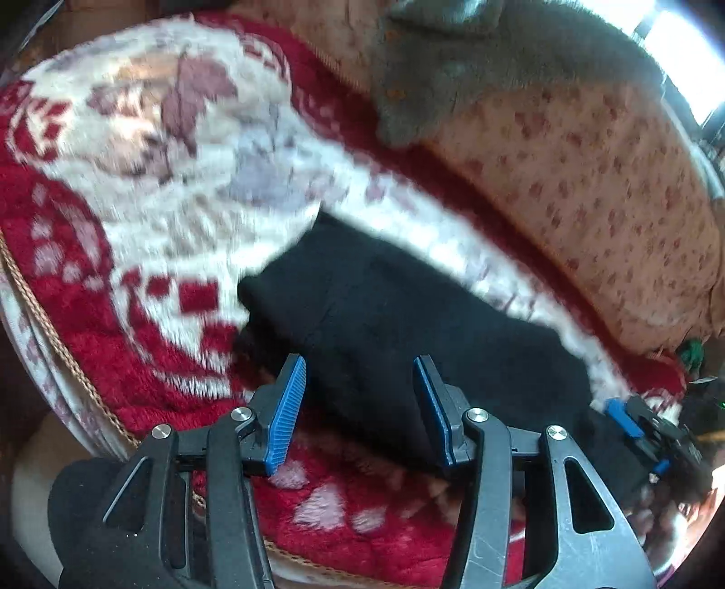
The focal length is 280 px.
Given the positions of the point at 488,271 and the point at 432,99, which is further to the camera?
the point at 432,99

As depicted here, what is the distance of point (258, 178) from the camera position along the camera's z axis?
0.798 ft

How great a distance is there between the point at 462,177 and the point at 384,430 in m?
0.395

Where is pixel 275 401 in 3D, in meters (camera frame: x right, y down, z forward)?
(-0.027, 0.035, 0.085)

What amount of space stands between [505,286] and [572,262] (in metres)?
0.255

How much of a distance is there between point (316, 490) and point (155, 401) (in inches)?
4.12

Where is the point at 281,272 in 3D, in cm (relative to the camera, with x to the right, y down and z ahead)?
(-4.5, -1.4, 15.6)

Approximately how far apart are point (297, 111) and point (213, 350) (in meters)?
0.340

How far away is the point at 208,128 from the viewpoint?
0.223m

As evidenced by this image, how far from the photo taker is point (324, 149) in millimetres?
328

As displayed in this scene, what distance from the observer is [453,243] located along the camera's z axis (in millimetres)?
287

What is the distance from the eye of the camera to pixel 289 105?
0.310 metres

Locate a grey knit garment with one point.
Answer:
[476, 59]

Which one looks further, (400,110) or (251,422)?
(400,110)

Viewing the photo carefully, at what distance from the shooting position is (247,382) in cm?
14.4

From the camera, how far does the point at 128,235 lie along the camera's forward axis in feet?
0.534

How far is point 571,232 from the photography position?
0.384m

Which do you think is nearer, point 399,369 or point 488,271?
point 399,369
